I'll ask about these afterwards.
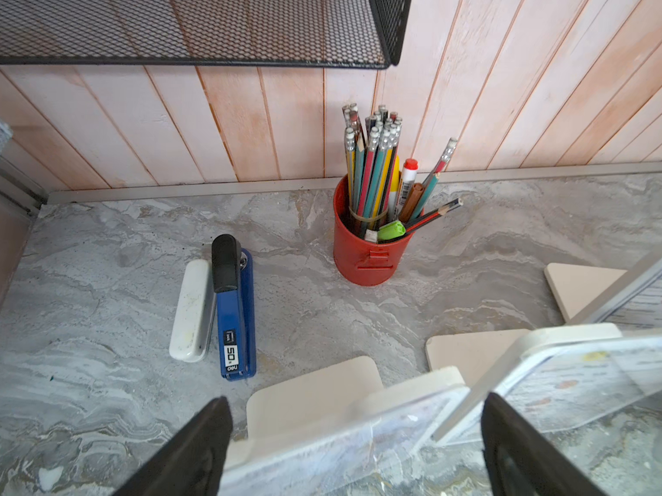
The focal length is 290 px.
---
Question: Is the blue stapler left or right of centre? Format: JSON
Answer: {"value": "left"}

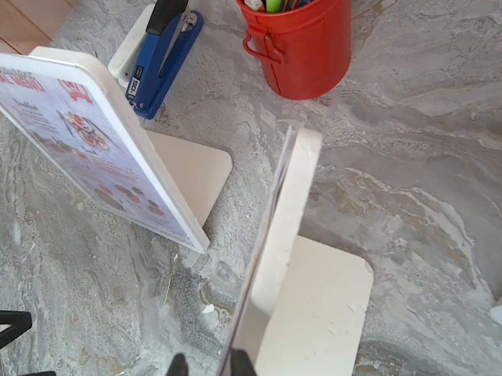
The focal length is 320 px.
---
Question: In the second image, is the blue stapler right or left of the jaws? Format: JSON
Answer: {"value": "left"}

